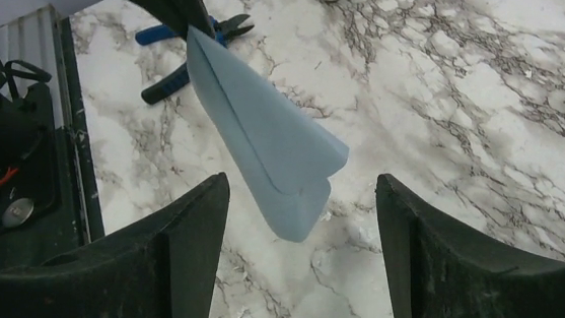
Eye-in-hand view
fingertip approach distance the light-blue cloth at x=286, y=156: 0.04 metres
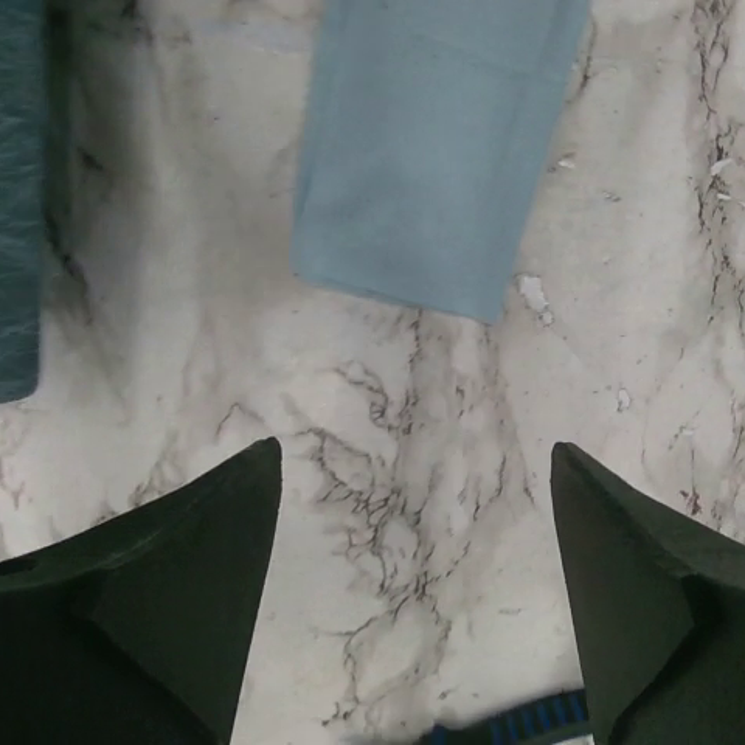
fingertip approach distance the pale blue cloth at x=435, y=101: 0.09 metres
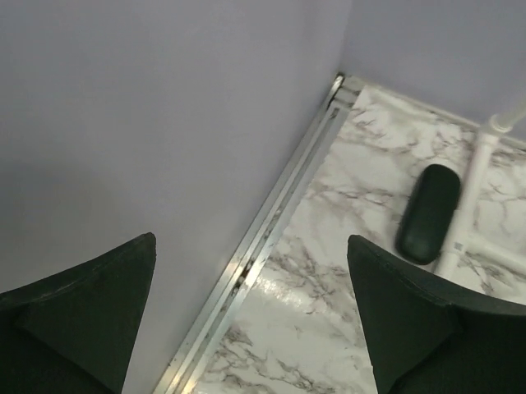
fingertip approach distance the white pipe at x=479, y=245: 0.16 metres
